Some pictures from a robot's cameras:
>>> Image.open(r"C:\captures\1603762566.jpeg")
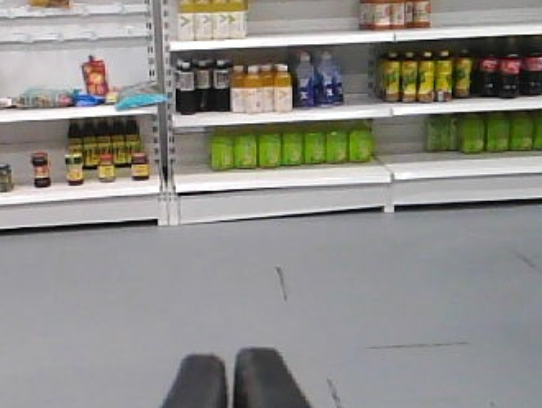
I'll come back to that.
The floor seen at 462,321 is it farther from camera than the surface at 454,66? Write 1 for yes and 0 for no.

0

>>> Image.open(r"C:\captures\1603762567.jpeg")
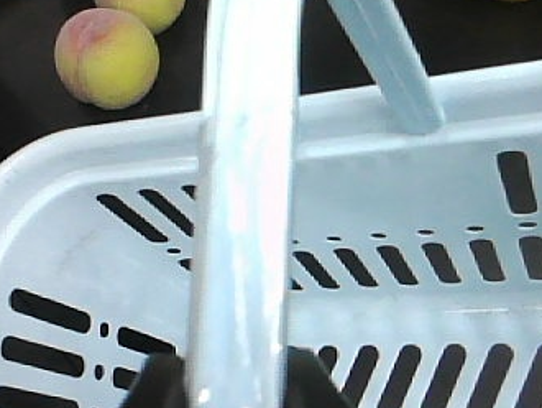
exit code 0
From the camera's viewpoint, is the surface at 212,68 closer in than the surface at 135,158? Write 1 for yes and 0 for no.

1

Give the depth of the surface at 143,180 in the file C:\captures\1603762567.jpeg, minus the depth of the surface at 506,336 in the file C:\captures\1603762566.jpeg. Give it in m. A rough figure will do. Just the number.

-2.0

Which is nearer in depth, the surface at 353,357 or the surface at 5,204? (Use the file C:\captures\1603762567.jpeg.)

surface at 5,204

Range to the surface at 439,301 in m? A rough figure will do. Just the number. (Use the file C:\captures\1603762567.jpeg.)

0.3

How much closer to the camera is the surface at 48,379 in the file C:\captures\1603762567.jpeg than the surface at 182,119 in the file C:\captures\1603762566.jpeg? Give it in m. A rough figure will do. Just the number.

2.9

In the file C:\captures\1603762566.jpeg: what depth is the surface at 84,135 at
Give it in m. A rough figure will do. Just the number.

3.3

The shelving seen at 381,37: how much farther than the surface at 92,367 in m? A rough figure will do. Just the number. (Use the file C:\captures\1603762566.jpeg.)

1.1

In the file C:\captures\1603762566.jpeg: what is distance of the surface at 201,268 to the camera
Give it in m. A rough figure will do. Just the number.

2.8

